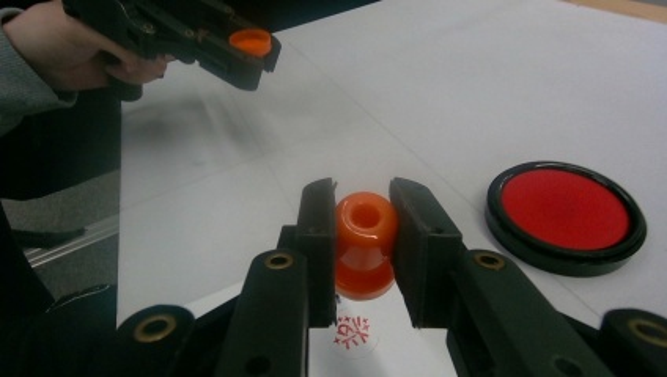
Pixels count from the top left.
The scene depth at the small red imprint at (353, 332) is 15.4 centimetres.
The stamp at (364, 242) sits 8.1 centimetres from the camera.
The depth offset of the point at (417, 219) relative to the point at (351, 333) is -8.3 centimetres.
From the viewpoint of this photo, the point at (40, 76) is 24.4 centimetres away.
